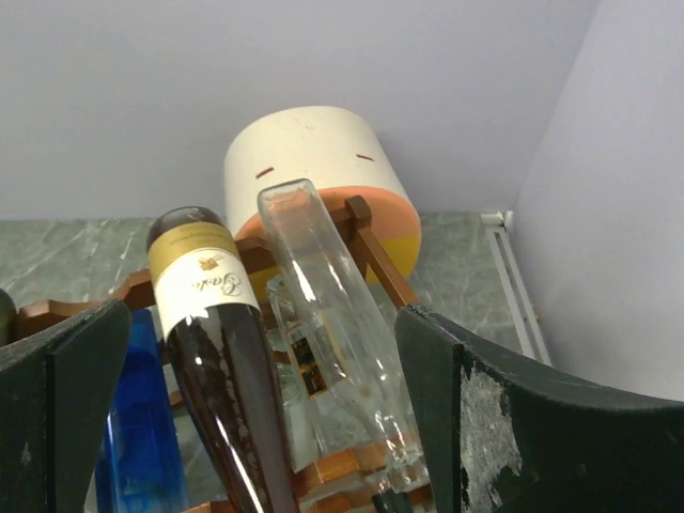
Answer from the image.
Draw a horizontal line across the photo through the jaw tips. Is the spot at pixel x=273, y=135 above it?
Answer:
Yes.
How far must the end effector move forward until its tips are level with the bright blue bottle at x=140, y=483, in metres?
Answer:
About 0.012 metres.
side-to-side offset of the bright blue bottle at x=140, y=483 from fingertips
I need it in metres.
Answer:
It comes to 0.103 metres left.
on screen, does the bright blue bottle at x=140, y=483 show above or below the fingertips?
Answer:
The bright blue bottle at x=140, y=483 appears below the fingertips in the image.
